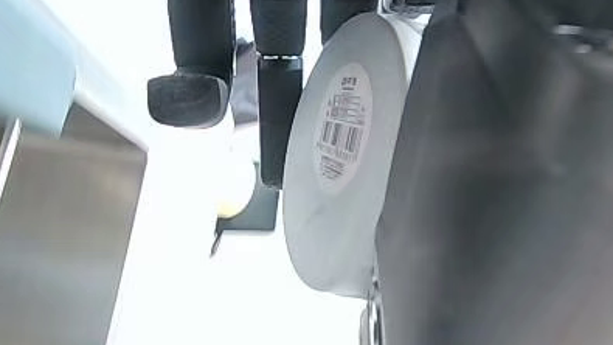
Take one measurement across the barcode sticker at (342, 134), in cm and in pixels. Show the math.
Physical span ≈ 2.6 cm
Opposite edges: (333, 189), (354, 64)
Span in pixels = √((354 - 333)² + (189 - 64)²) = 127 px
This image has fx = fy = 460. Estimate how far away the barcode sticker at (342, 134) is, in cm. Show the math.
Distance = focal length · physical span / span in pixels = 460 · 2.6 / 127 = 9.4 cm
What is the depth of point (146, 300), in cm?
37.7
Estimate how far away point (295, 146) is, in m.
0.112
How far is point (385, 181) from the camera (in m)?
0.079
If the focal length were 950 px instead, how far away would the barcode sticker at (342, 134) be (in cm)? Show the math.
Distance = focal length · physical span / span in pixels = 950 · 2.6 / 127 = 19.4 cm
